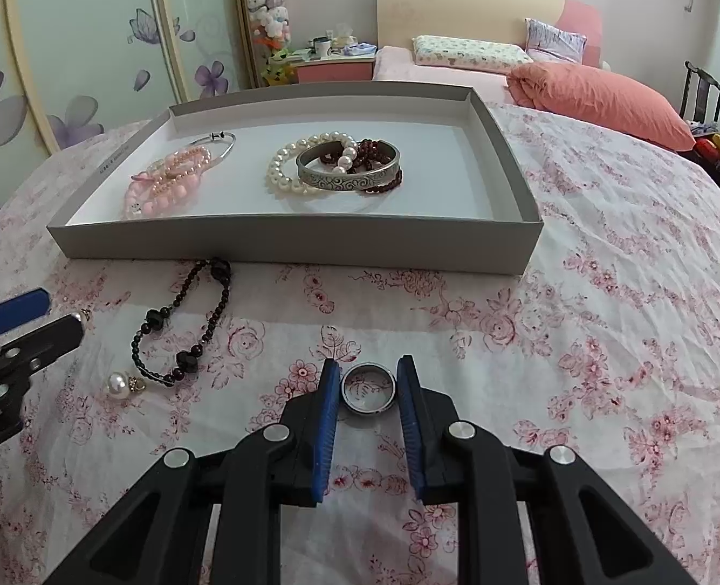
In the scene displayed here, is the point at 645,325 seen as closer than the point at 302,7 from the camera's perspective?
Yes

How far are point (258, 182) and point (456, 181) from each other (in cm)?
13.6

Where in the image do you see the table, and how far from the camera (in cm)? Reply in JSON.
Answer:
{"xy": [611, 357], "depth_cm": 12.2}

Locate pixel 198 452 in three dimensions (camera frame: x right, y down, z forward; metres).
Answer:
(-0.064, 0.063, 0.110)

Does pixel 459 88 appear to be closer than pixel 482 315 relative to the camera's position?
No

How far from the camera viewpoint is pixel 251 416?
12.0 cm

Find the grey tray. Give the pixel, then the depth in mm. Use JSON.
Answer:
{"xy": [293, 246], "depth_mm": 154}

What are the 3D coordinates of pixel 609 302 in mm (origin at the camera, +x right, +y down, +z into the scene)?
(133, 6, 141)

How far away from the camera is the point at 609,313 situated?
0.14 meters

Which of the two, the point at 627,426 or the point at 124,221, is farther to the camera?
the point at 124,221

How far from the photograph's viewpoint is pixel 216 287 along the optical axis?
162 millimetres

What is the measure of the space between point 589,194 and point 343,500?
0.823 ft

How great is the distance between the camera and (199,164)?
8.67 inches

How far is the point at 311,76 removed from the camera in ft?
5.27

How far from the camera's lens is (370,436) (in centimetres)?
11.4

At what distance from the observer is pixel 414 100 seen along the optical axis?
0.27 metres

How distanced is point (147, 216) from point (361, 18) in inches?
83.62

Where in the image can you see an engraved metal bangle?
(349,165)

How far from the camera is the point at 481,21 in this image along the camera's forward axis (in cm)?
140.1

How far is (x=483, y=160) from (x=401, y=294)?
136 millimetres
